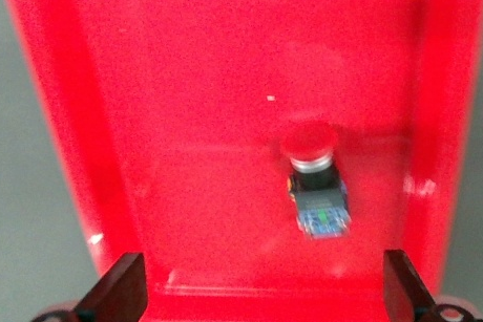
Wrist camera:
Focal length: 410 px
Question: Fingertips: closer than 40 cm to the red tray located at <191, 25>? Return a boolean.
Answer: True

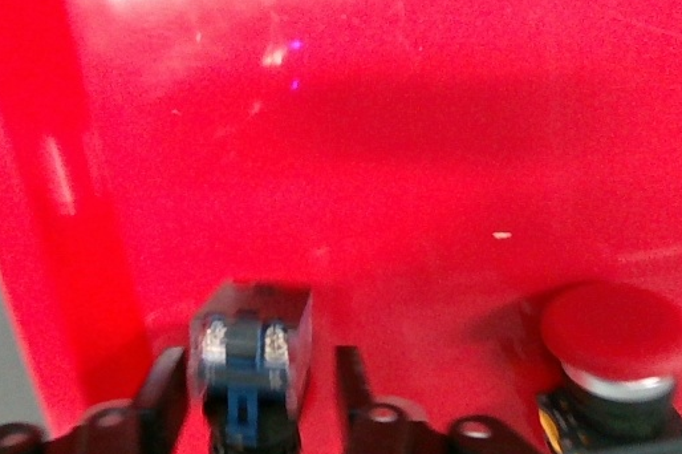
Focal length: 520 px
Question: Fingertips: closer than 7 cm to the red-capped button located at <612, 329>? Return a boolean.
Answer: False

